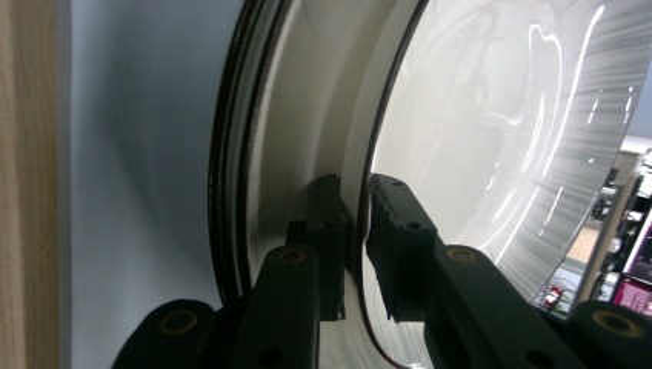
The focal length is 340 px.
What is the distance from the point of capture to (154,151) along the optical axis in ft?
0.303

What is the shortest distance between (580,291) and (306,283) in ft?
6.124

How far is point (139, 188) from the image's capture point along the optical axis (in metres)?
0.093

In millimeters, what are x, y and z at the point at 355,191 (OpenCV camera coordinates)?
(8, 2, 89)

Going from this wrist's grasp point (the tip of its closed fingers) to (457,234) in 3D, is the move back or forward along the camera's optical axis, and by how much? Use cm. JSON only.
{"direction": "forward", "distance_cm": 9.9}

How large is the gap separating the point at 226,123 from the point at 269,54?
0.018 meters

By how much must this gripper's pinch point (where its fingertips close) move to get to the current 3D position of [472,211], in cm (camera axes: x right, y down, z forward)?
(8.7, 1.1, 10.3)

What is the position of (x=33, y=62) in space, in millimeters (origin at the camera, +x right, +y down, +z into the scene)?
(-67, -28, 76)

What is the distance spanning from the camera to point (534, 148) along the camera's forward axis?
22.9 centimetres

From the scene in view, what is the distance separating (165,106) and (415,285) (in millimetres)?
78

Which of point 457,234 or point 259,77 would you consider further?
point 457,234

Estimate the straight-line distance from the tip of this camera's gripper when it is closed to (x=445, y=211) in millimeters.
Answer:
108

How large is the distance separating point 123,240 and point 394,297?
0.247ft

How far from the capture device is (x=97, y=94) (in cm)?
7.8

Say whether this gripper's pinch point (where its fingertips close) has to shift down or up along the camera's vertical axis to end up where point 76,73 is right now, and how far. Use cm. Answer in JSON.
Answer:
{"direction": "up", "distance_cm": 3.1}

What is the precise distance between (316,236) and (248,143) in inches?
1.02

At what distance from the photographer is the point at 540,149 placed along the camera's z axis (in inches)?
9.11

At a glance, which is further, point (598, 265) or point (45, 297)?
point (598, 265)

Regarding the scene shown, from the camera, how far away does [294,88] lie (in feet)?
0.264

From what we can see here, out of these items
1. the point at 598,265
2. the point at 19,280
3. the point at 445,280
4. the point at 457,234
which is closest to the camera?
the point at 445,280

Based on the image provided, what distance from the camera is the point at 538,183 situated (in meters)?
0.237

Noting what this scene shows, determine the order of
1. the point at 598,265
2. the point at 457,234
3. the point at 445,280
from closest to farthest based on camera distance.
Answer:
the point at 445,280
the point at 457,234
the point at 598,265

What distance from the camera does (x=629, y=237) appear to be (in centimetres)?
150.9

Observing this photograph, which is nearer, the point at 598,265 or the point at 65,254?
the point at 65,254

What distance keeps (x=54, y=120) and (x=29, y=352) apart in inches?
2.46

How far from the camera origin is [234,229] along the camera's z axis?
8.1 cm

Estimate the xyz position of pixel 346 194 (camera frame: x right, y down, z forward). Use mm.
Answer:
(6, 3, 91)
